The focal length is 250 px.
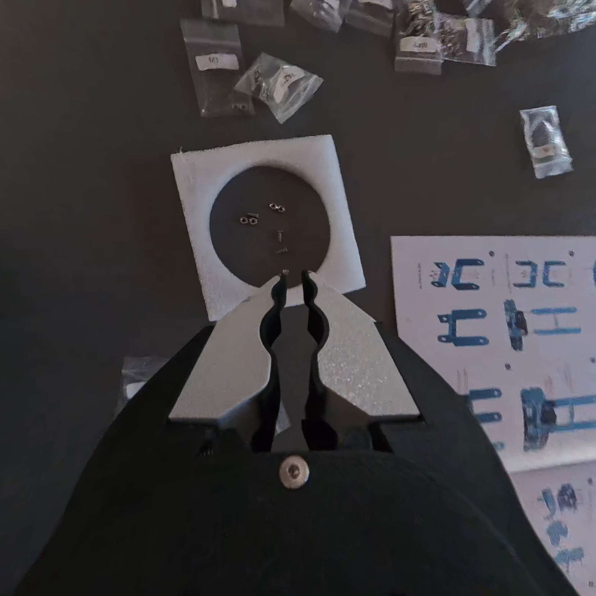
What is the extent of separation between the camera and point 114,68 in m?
0.175

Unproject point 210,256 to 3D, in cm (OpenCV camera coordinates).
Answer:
(-6.0, -2.9, 17.1)

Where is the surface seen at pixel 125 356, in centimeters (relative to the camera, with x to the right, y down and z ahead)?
(-11.9, 4.0, 17.3)

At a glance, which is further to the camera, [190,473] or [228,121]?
[228,121]

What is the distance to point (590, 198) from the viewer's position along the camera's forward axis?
23.8 cm

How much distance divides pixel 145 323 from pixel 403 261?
0.663 ft

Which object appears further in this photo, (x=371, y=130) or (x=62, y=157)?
(x=371, y=130)

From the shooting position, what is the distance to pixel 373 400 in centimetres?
6.8

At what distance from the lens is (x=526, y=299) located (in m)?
0.221

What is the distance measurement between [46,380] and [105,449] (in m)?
0.162

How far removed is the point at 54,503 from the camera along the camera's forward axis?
164 millimetres

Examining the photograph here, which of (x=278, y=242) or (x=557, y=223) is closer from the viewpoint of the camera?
(x=278, y=242)

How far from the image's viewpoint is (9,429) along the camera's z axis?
0.527 feet

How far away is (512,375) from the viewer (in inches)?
8.24

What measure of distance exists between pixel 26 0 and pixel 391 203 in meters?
0.288

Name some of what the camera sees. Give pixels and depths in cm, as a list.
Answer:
- dark table (80,193): 17.0 cm
- white foam square (193,180): 17.0 cm

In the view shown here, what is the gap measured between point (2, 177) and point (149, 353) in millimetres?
147

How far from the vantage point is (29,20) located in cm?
16.7
